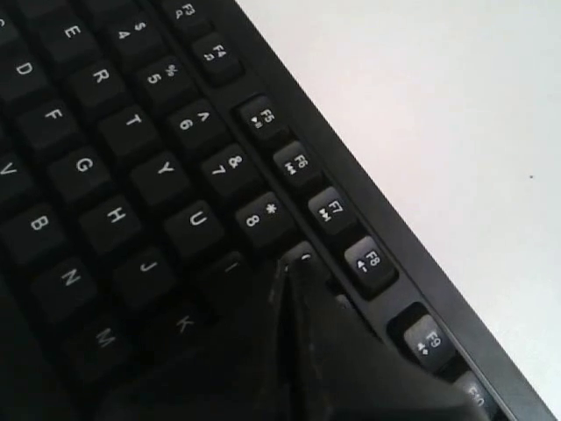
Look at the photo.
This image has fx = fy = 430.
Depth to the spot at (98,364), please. 117 mm
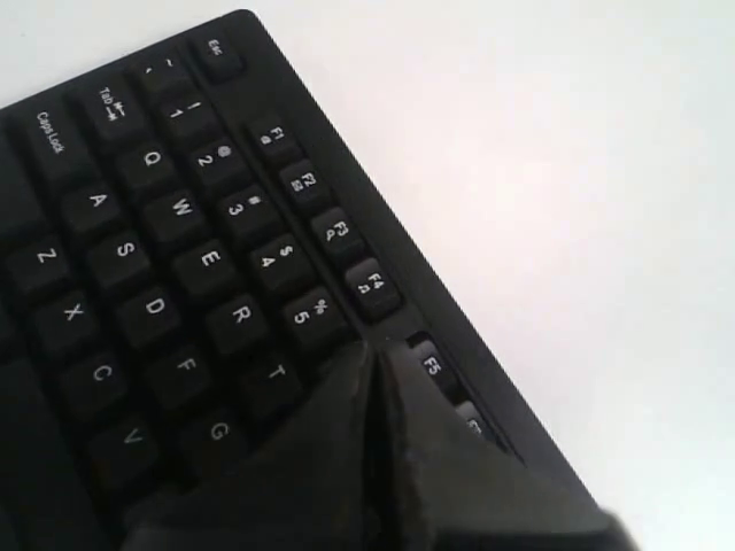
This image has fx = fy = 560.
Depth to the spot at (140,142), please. 176 mm
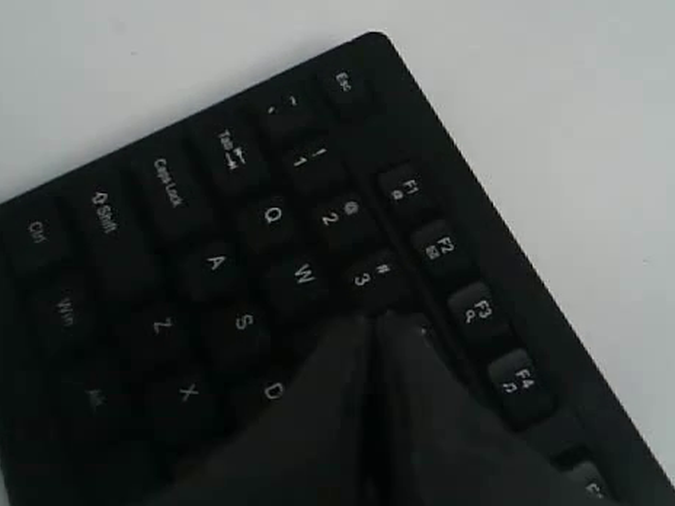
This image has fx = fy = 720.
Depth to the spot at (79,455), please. 184 mm
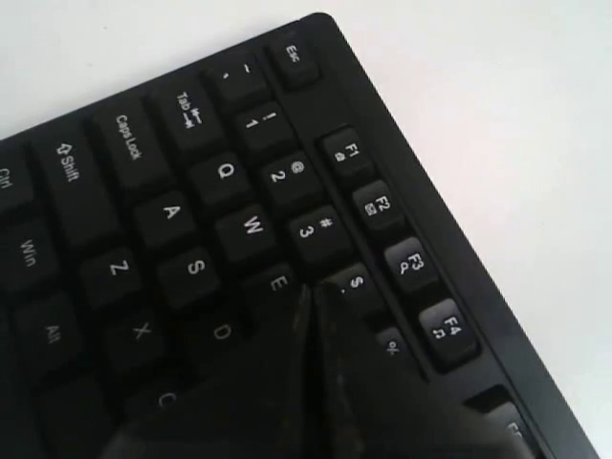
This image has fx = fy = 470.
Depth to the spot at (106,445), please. 119 mm
